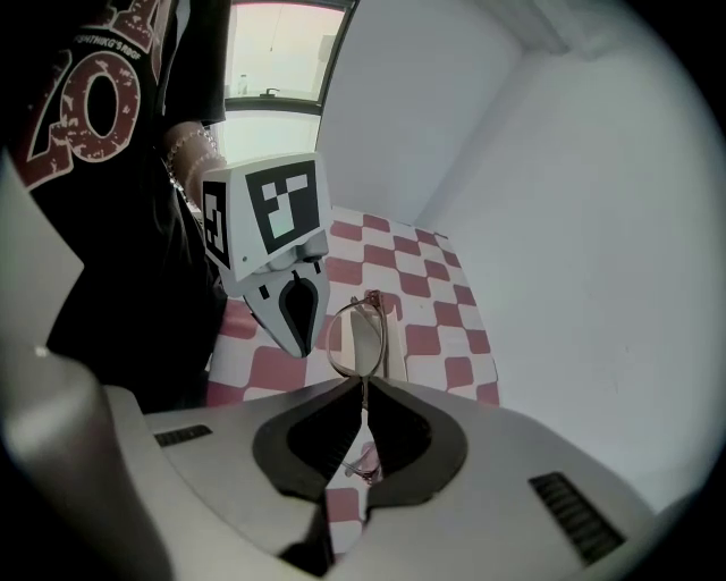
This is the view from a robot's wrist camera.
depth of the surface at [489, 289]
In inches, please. 35.1
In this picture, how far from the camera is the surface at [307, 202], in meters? 0.113
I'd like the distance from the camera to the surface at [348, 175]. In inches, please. 46.8
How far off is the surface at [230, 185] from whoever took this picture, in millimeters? 66
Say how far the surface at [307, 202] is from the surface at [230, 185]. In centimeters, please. 5.5
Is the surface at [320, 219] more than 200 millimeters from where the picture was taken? No.
